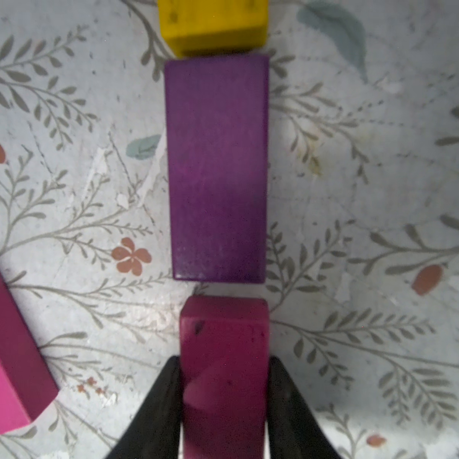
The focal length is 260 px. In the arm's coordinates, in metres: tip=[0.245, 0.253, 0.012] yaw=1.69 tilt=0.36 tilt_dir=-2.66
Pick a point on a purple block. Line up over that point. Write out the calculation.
Purple block: pixel (216, 167)
Spot straight below the gripper: (228, 371)
Offset right in the picture ≈ -0.002 m
Offset up in the picture ≈ 0.068 m
Picture right, in the arm's axes = (cos(yaw), sin(yaw)) = (cos(1.69), sin(1.69)) = (-0.119, 0.993)
Picture up, in the arm's axes = (-sin(yaw), cos(yaw)) = (-0.993, -0.119)
Move = offset right * picture right + offset up * picture up = -0.002 * (-0.119, 0.993) + 0.068 * (-0.993, -0.119) = (-0.067, -0.010) m
Goal = tip + move = (0.245, 0.253) + (-0.067, -0.010) = (0.178, 0.243) m
Distance to move = sqrt((-0.067)^2 + (-0.010)^2) = 0.068 m
Lined up before moving (within 0.02 m)? 0.068 >= 0.02, so no
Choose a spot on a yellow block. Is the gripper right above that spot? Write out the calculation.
Yellow block: pixel (214, 24)
Spot straight below the gripper: (228, 371)
Offset right in the picture ≈ -0.002 m
Offset up in the picture ≈ 0.102 m
Picture right, in the arm's axes = (cos(yaw), sin(yaw)) = (cos(1.69), sin(1.69)) = (-0.119, 0.993)
Picture up, in the arm's axes = (-sin(yaw), cos(yaw)) = (-0.993, -0.119)
Move = offset right * picture right + offset up * picture up = -0.002 * (-0.119, 0.993) + 0.102 * (-0.993, -0.119) = (-0.101, -0.014) m
Goal = tip + move = (0.245, 0.253) + (-0.101, -0.014) = (0.144, 0.239) m
Distance to move = sqrt((-0.101)^2 + (-0.014)^2) = 0.102 m
Lined up (within 0.02 m)? 0.102 >= 0.02, so no
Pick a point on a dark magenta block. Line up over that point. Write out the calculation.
Dark magenta block: pixel (224, 338)
Spot straight below the gripper: (228, 371)
Offset right in the picture ≈ 0.000 m
Offset up in the picture ≈ 0.020 m
Picture right, in the arm's axes = (cos(yaw), sin(yaw)) = (cos(1.69), sin(1.69)) = (-0.119, 0.993)
Picture up, in the arm's axes = (-sin(yaw), cos(yaw)) = (-0.993, -0.119)
Move = offset right * picture right + offset up * picture up = 0.000 * (-0.119, 0.993) + 0.020 * (-0.993, -0.119) = (-0.020, -0.002) m
Goal = tip + move = (0.245, 0.253) + (-0.020, -0.002) = (0.225, 0.251) m
Distance to move = sqrt((-0.020)^2 + (-0.002)^2) = 0.02010 m
Lined up before moving (within 0.02 m)? 0.02010 >= 0.02, so no
